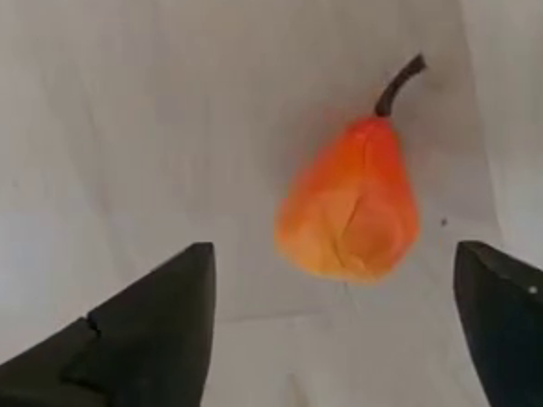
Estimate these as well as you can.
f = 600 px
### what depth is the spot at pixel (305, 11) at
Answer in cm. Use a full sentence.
The spot at pixel (305, 11) lies at roughly 13.1 centimetres from the camera.

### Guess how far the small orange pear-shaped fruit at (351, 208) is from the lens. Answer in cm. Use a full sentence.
The depth of the small orange pear-shaped fruit at (351, 208) is 12.2 centimetres.

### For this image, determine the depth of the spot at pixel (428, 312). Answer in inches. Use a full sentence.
The camera is separated from the spot at pixel (428, 312) by 6.1 inches.

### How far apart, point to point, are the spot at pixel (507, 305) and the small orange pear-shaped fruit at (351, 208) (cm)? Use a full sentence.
The actual distance between the spot at pixel (507, 305) and the small orange pear-shaped fruit at (351, 208) is close to 4.3 centimetres.

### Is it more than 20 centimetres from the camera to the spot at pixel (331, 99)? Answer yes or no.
no

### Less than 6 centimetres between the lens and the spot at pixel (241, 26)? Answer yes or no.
no

